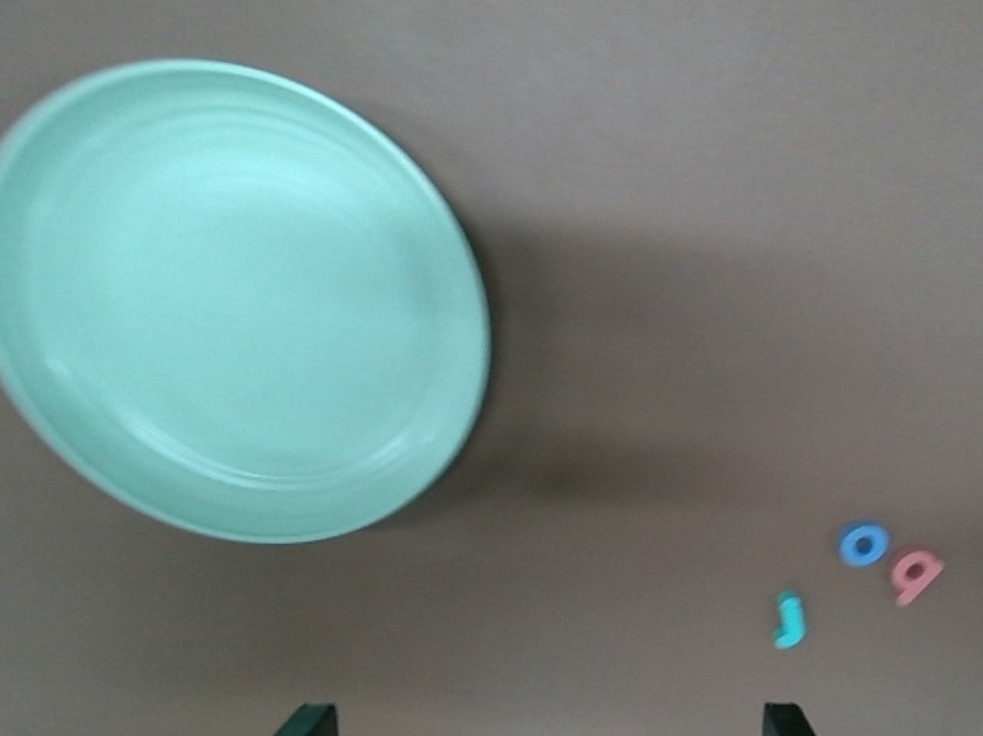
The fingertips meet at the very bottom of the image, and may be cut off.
In the camera's picture, would you move the gripper up or down to point at the green plate located at 245,320?
up
Tell me the sideways distance I'd have to cover to line up with the green plate located at 245,320. Measure in centimetres. Positive means right.
-14.4
In the approach direction, what's the distance between the fingertips and the green plate located at 245,320 in centimetres?
15.6
